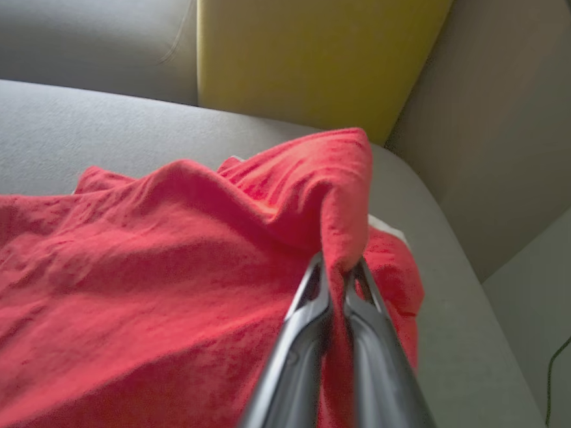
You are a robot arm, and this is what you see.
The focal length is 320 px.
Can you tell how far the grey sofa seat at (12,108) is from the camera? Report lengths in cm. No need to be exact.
33
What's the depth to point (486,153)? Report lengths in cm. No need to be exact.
35
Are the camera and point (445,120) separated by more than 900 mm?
nope
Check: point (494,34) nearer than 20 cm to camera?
nope
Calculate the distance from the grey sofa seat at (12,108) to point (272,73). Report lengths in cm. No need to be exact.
27
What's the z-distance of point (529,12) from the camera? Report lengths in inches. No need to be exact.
12
